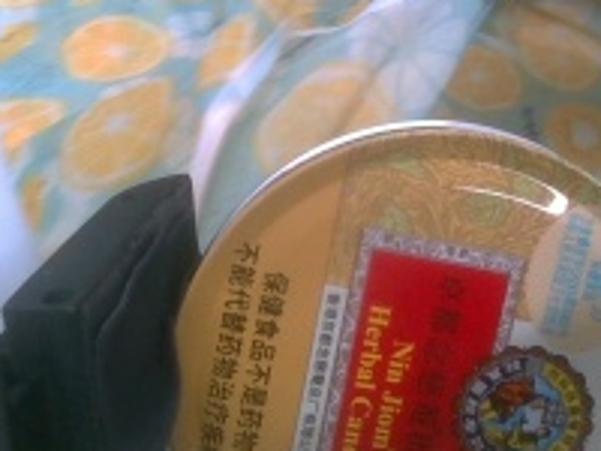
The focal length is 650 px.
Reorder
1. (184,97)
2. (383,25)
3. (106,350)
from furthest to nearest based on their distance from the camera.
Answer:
(184,97) → (383,25) → (106,350)

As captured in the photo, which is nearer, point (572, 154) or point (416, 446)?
point (416, 446)

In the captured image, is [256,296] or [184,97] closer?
[256,296]

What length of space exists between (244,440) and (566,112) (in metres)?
0.31

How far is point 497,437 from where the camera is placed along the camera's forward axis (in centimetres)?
8.0

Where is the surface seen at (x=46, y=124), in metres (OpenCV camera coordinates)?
(-0.115, -0.047, 0.307)

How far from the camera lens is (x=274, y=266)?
7.9 cm

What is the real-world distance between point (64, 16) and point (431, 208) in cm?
31.7

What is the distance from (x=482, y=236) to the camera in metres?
0.08

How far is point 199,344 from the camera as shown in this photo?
0.266ft

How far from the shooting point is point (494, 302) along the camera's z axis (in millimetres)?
78

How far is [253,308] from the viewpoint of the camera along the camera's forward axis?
0.08 metres

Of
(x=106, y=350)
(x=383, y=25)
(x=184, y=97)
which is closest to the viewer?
(x=106, y=350)

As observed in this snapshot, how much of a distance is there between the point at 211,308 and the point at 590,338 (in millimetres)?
46

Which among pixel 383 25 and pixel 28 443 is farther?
pixel 383 25

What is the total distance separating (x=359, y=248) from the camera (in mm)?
78

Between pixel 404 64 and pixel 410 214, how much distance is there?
0.16 meters

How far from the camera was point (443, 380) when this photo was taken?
79 millimetres

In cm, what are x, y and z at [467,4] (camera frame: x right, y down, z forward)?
(5.8, -7.7, 21.9)

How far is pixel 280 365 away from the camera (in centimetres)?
8.0

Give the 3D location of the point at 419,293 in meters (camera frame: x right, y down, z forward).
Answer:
(0.014, 0.008, 0.078)
